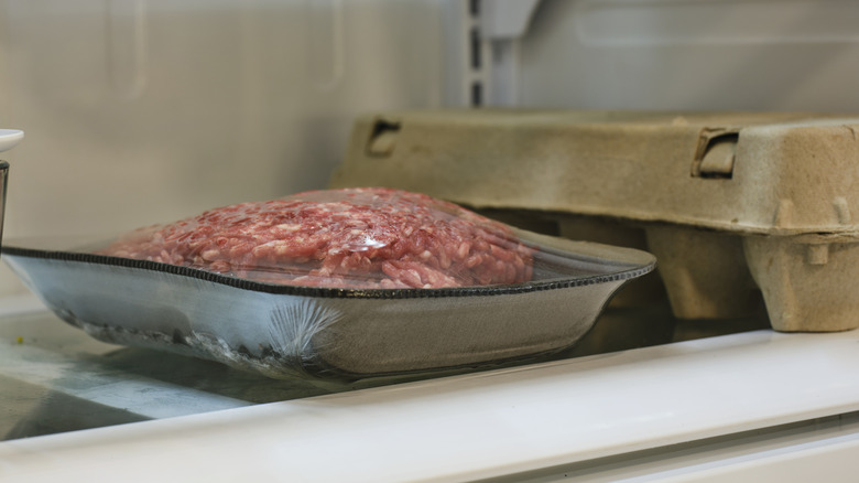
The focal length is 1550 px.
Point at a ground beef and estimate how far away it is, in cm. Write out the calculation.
Pixel: (339, 240)
Edge pixels: (108, 247), (531, 250)
Size in the image = sqrt((531 - 108)^2 + (250 - 247)^2) = 423 px
Real size ≈ 15.5 cm
Distance from the camera = focal length * real size / size in the image = 1550 * 15.5 / 423 = 56.8 cm
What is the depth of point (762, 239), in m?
0.64
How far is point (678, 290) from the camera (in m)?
0.69
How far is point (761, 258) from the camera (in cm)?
64.3
